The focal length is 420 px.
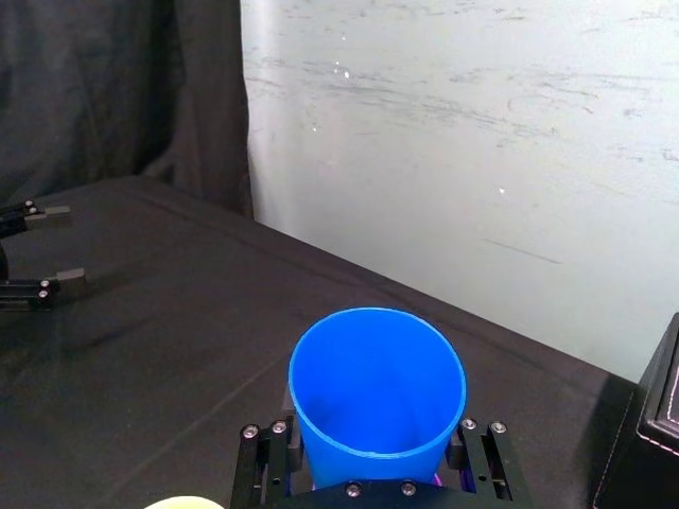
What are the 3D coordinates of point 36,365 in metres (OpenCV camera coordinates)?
(-0.282, 0.096, 0.380)

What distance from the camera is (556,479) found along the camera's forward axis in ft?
0.96

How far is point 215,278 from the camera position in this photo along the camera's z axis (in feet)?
1.66

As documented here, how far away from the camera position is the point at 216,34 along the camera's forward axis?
2.442ft

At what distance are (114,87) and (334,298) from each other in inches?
22.21

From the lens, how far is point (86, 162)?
0.74 metres

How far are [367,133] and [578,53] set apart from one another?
358mm

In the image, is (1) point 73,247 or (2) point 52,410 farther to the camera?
(1) point 73,247

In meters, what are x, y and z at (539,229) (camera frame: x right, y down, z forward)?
(0.296, -0.048, 0.628)

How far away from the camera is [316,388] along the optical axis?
0.17 m

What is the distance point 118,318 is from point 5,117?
17.86 inches

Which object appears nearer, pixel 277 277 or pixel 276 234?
pixel 277 277

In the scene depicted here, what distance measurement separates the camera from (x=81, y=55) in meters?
0.66

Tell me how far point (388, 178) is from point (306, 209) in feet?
0.84

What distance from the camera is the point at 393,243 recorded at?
833mm

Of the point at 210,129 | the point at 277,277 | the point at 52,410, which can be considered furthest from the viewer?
the point at 210,129

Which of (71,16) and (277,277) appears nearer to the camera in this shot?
(277,277)

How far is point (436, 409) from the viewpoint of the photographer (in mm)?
164

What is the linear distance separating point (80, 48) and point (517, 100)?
67.7 cm

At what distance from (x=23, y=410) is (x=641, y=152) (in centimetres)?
69.8

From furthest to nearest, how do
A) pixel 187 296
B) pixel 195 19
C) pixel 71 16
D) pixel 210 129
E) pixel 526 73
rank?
pixel 210 129 > pixel 195 19 > pixel 71 16 > pixel 526 73 > pixel 187 296

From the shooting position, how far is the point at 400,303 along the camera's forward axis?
46.4 centimetres

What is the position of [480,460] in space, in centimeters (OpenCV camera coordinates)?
(4.7, 6.9, 14.3)
